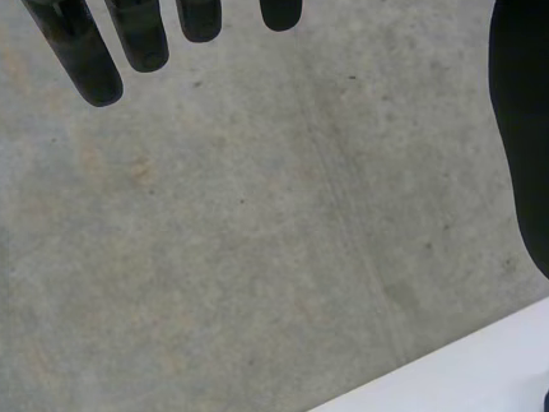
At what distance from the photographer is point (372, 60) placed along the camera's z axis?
2.369ft

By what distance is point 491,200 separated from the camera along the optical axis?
2.473 feet

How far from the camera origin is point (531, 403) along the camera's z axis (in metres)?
0.577

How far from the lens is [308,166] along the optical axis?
714mm

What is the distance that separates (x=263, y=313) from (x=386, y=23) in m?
0.454

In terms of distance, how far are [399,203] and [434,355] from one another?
233 mm

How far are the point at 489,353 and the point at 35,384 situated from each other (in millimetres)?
623

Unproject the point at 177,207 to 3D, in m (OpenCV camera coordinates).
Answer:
(-0.132, 0.002, 0.691)

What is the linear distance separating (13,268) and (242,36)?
43.6 cm

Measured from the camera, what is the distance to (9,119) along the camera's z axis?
66.3 centimetres

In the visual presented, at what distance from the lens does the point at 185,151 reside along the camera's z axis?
69.0cm

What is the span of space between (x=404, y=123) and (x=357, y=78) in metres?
0.095

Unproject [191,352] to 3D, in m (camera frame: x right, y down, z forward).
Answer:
(-0.115, 0.205, 0.698)

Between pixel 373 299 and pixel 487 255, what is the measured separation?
192mm

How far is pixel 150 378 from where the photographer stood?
69.2cm

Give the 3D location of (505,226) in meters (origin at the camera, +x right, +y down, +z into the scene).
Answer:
(0.358, 0.032, 0.758)

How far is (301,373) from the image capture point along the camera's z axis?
719 millimetres

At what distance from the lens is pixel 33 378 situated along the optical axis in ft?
2.205
